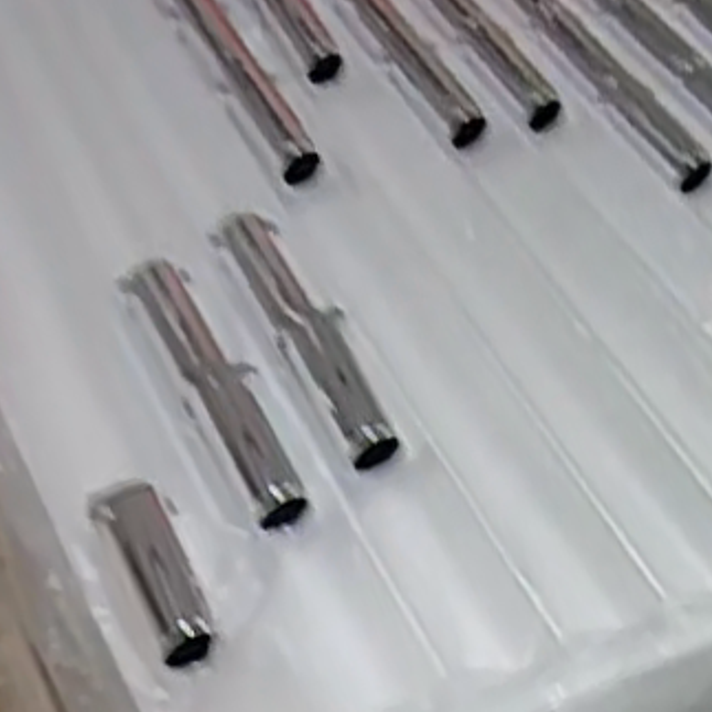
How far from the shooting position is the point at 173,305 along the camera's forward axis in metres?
0.41

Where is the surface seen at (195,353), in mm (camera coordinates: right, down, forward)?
(-43, 0, 397)

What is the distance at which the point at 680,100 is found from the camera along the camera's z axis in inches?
19.54

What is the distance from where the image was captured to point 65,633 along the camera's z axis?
337 mm

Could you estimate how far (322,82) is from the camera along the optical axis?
0.51 metres

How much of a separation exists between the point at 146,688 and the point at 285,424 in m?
0.09

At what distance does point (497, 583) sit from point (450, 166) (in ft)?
0.57

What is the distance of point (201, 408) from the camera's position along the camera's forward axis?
390mm

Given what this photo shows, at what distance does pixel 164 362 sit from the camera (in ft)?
1.32

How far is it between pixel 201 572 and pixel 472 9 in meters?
0.27

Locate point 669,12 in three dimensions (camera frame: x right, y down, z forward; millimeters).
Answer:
(117, -127, 543)

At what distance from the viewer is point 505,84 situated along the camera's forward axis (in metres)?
0.50

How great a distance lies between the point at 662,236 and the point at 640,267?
0.02 metres

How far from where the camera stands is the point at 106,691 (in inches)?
12.79

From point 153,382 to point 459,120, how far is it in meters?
0.15

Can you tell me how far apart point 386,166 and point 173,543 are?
0.18 m

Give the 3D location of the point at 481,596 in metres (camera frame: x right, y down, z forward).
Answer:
(0.030, 0.058, 0.347)

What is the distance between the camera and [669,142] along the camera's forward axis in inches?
18.95
